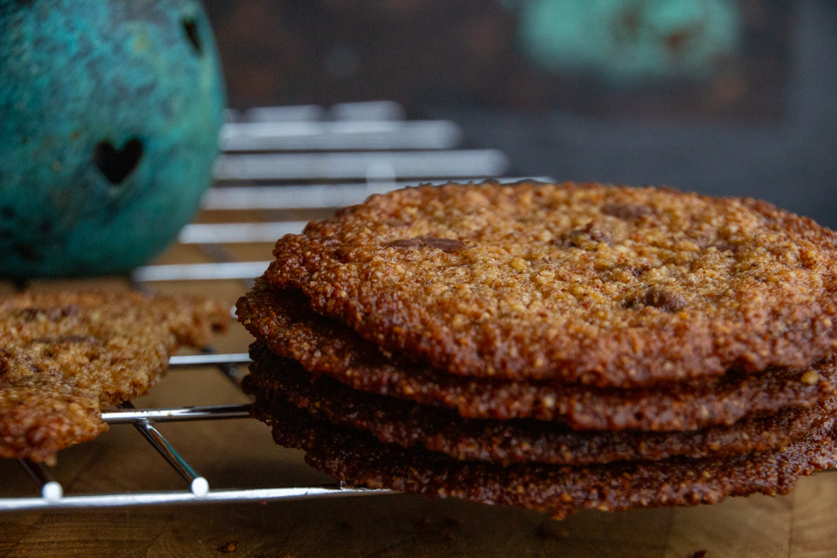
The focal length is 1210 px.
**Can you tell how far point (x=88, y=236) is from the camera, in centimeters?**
23cm

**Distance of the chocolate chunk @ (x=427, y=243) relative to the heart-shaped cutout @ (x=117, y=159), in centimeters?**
8cm

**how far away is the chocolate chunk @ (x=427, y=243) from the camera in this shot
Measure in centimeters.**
18cm

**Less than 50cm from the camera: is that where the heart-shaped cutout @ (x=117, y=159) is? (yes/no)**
yes

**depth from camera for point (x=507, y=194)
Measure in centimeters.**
21cm

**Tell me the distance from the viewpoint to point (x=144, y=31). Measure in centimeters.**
23cm

